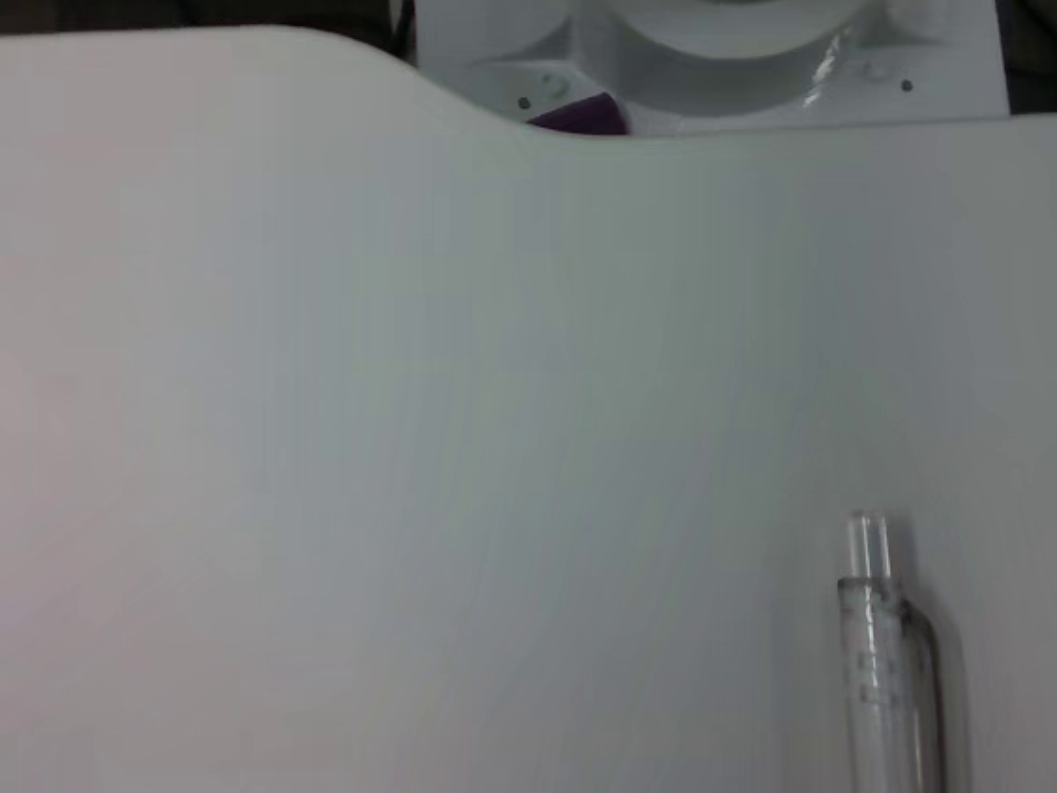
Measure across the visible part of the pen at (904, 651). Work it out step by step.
True span ≈ 1.7 cm
Edge pixels: (844, 656), (937, 649)
Span in the image = sqrt((937 - 844)^2 + (656 - 649)^2) = 93 px
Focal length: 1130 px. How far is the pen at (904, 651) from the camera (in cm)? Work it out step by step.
Depth = focal length * true span / span in the image = 1130 * 1.7 / 93 = 20.7 cm
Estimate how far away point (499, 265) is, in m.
0.209
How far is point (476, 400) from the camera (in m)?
0.204
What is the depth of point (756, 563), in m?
0.200
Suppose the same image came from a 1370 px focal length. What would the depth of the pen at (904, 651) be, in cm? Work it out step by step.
Depth = focal length * true span / span in the image = 1370 * 1.7 / 93 = 25.0 cm
